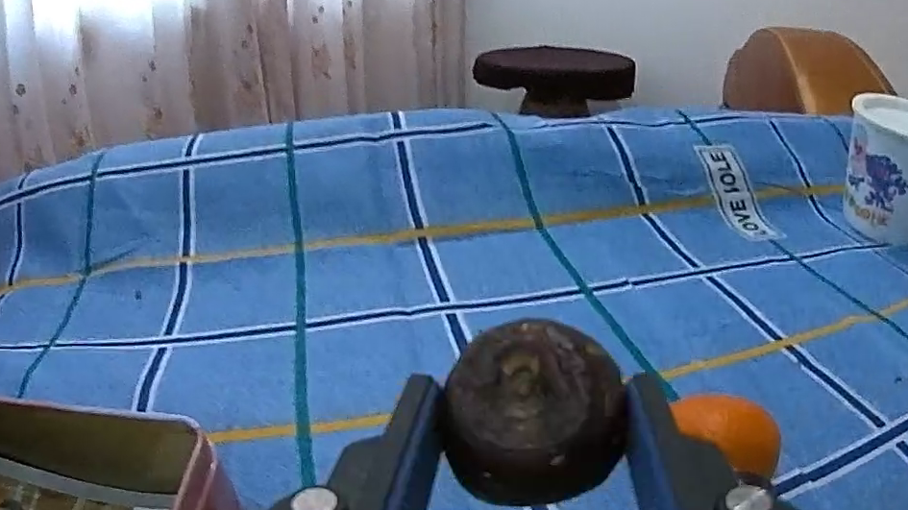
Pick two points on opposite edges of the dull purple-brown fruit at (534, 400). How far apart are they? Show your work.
True span ≈ 3.7 cm
Endpoints: (534, 320), (534, 504)
Apparent span = 504 − 320 = 184 px
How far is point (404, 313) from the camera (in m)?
0.299
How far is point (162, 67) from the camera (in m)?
1.033
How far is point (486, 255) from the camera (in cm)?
35.5
